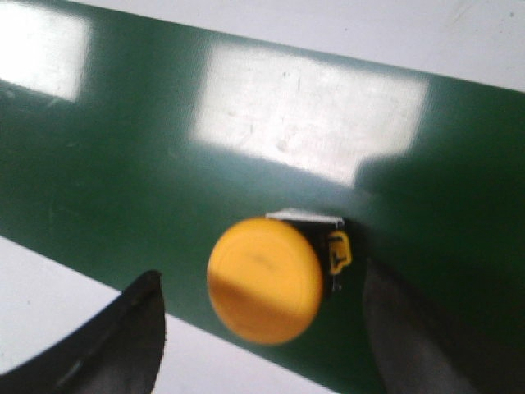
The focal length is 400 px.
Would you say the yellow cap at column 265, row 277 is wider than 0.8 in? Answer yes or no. yes
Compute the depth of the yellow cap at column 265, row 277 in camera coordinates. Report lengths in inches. It's roughly 5.2 in from the lens.
